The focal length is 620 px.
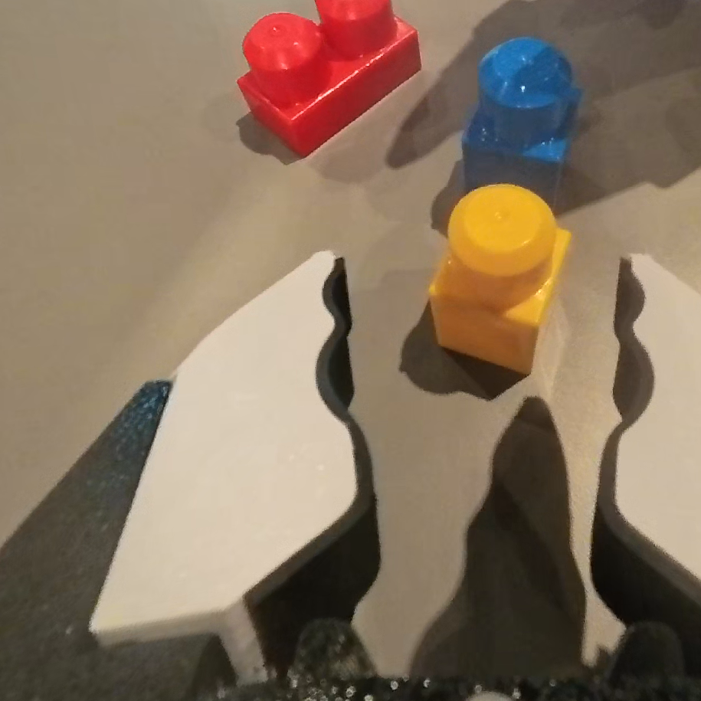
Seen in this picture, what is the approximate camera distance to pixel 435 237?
0.213 meters

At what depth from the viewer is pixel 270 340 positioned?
0.342ft

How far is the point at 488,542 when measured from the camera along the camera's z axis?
0.173m

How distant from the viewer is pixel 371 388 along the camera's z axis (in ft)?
0.648

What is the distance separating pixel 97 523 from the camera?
8.0 cm

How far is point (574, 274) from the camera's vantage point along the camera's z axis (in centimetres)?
19.6

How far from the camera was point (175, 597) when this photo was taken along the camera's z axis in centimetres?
7.1

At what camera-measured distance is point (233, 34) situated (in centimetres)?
27.1
